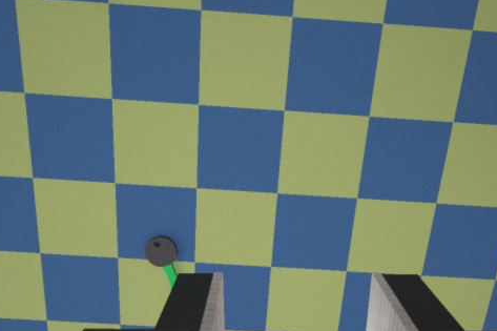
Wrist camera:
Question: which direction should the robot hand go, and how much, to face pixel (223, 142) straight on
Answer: 3.1 centimetres to the left, 2.6 centimetres up

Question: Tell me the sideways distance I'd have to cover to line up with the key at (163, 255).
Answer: 6.8 centimetres to the left

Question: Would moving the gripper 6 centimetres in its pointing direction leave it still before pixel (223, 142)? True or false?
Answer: true

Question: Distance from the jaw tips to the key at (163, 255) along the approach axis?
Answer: 11.7 centimetres

